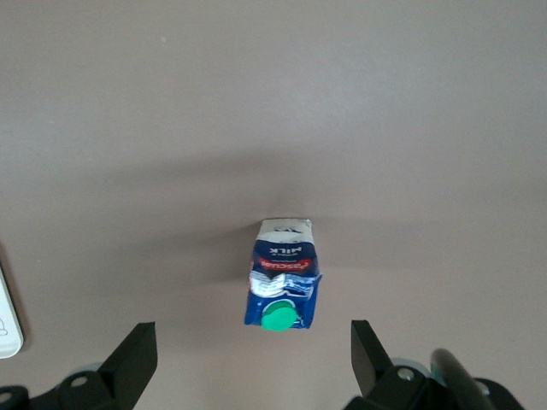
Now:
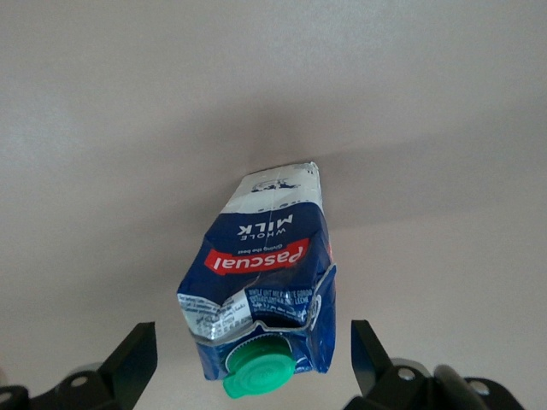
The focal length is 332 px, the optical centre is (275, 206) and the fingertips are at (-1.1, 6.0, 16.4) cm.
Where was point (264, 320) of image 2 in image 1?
[289, 290]
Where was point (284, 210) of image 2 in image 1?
[295, 244]
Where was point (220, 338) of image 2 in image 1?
[267, 295]
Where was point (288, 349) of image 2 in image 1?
[296, 308]
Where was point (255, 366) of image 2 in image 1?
[280, 312]
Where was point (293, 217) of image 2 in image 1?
[301, 248]
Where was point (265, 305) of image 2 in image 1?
[291, 283]
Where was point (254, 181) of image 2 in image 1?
[273, 224]
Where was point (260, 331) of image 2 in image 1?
[285, 295]
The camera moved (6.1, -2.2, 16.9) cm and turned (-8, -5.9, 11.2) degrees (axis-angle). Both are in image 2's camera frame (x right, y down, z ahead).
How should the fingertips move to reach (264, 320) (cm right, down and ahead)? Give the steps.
Match in image 1: (289, 290)
Lens distortion: small
Corrected for the turn = (289, 290) rotated by (8, 5.9, -11.2) degrees = (334, 235)
Parallax in y = 235 - 320 = -85 px
Pixels from centre = 235 - 206 = 29 px
Depth = (focal length × move down - pixels from centre × move ahead) / parallax = (332 × (-2.2) - 29 × 16.9) / (-85) = (-730.4 - 490.1) / (-85) = -1220.5 / (-85) = 14.4 cm
Right of the camera = (x - centre x) × depth / focal length = (264 - 275) × 14.4 / 332 = -0.5 cm
Down from the camera = (y - centre y) × depth / focal length = (320 - 206) × 14.4 / 332 = 4.9 cm
Offset = (right, down, depth) - fingertips = (-0.5, 4.9, 14.4) - (-1.1, 6.0, 16.4) = (0.6, -1.1, -2.0) cm
Between the fingers? maybe
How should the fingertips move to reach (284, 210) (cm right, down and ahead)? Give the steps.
Match in image 1: (295, 244)
Lens distortion: small
Corrected for the turn = (295, 244) rotated by (8, 5.9, -11.2) degrees = (332, 190)
Parallax in x = 332 - 284 = 48 px
Pixels from centre = 332 - 275 = 57 px
Depth = (focal length × move right - pixels from centre × move ahead) / parallax = (332 × 6.1 - 57 × 16.9) / 48 = (2025.2 - 963.3) / 48 = 1061.9 / 48 = 22.1 cm
Right of the camera = (x - centre x) × depth / focal length = (284 - 275) × 22.1 / 332 = 0.6 cm
Down from the camera = (y - centre y) × depth / focal length = (210 - 206) × 22.1 / 332 = 0.3 cm
Offset = (right, down, depth) - fingertips = (0.6, 0.3, 22.1) - (-1.1, 6.0, 16.4) = (1.7, -5.7, 5.7) cm
Between the fingers? no
